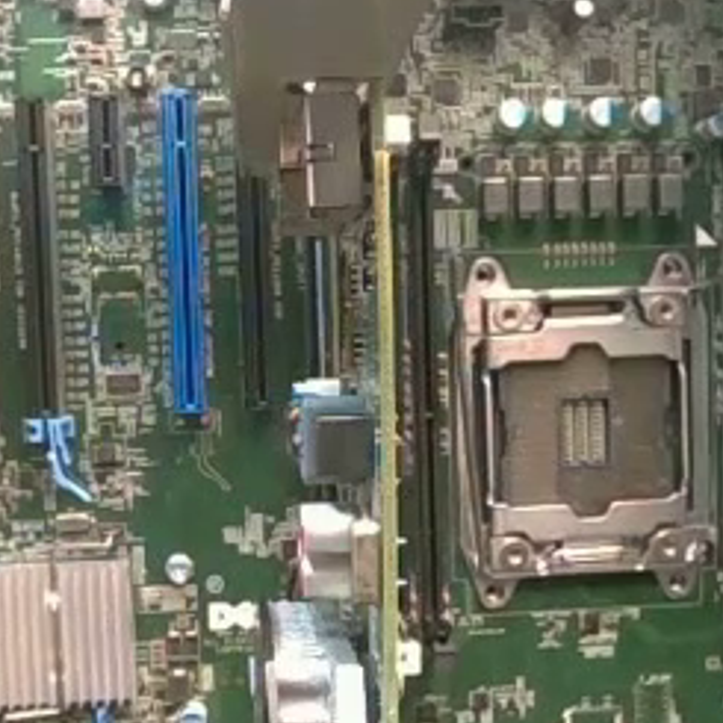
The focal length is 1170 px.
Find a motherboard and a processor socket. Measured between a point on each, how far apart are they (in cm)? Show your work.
Motherboard: at (87, 355), depth ≈ 33.7 cm
Processor socket: at (579, 423), depth ≈ 34.3 cm
Offset across the image ≈ 14.6 cm
Depth offset = 34.3 - 33.7 = 0.6 cm
Total distance = √(offset across the image² + depth offset²) = √(14.6² + 0.6²) = 14.6 cm
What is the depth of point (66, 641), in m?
0.34
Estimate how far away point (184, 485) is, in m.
0.34
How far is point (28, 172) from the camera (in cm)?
33.1
